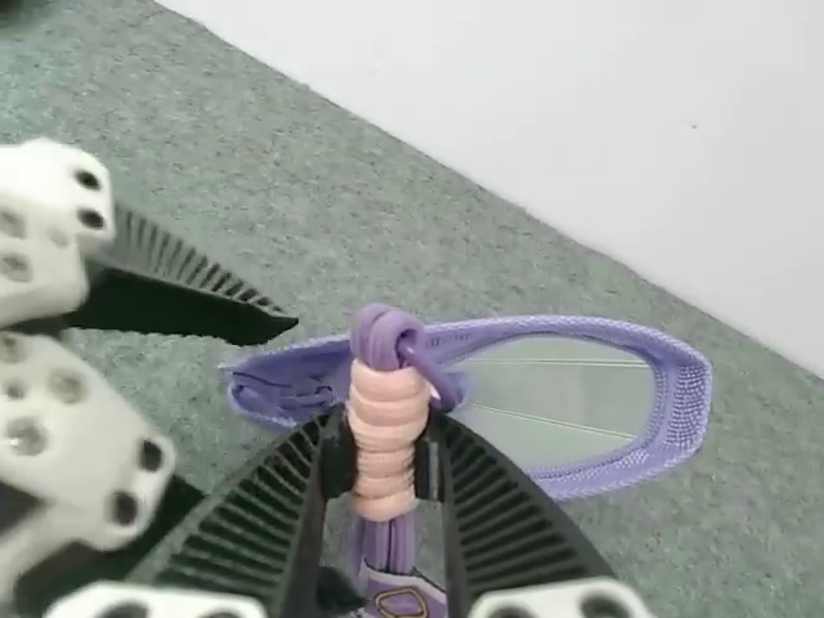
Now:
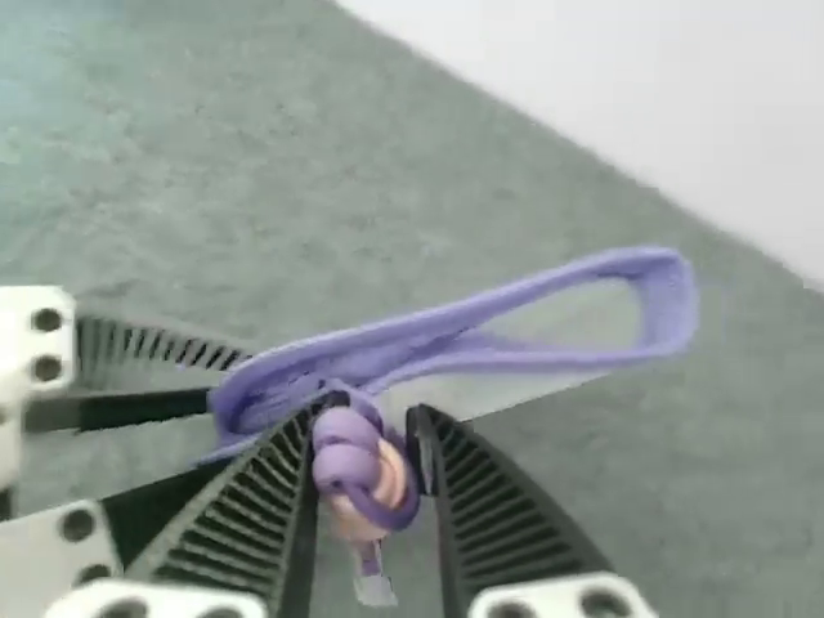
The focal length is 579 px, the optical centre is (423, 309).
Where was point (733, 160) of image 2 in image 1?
[621, 194]
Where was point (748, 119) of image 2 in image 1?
[631, 155]
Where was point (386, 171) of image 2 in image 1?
[301, 192]
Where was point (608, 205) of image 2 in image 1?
[514, 232]
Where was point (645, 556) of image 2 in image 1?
hidden
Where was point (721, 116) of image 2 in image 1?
[608, 153]
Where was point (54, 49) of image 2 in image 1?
out of view
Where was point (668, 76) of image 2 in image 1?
[560, 117]
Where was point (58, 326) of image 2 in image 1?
moved
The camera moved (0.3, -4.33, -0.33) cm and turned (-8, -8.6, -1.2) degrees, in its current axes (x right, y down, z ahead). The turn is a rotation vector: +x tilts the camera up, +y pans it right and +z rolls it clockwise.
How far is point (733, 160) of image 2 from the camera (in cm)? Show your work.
Same point in image 1: (621, 194)
Lens distortion: small
Corrected for the turn = (621, 194) rotated by (8, 8.6, 1.2) degrees = (738, 101)
Parallax in y = 101 − 160 = -59 px
Pixels from centre = 101 − 309 = -208 px
Depth = (focal length × move down − pixels from centre × move ahead) ÷ parallax = (579 × (-4.33) − (-208) × (-0.33)) ÷ (-59) = (-2507.07 − 68.64) ÷ (-59) = -2575.71 ÷ (-59) = 43.7 cm
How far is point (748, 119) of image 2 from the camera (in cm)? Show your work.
Same point in image 1: (631, 155)
Lens distortion: small
Corrected for the turn = (631, 155) rotated by (8, 8.6, 1.2) degrees = (754, 55)
Parallax in y = 55 − 119 = -64 px
Pixels from centre = 55 − 309 = -254 px
Depth = (focal length × move down − pixels from centre × move ahead) ÷ parallax = (579 × (-4.33) − (-254) × (-0.33)) ÷ (-64) = (-2507.07 − 83.82) ÷ (-64) = -2590.89 ÷ (-64) = 40.5 cm
